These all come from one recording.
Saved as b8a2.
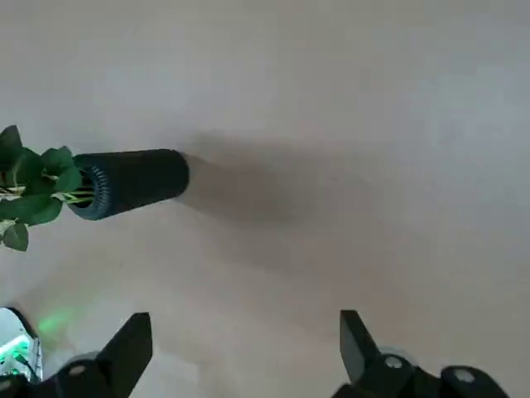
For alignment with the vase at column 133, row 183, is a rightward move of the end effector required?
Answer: no
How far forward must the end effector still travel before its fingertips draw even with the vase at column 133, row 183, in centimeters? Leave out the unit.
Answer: 30.8
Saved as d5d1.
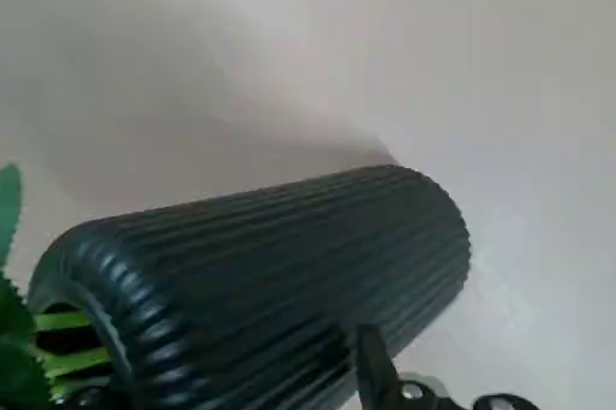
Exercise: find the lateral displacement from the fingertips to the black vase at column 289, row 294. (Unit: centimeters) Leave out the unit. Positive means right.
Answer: 0.8
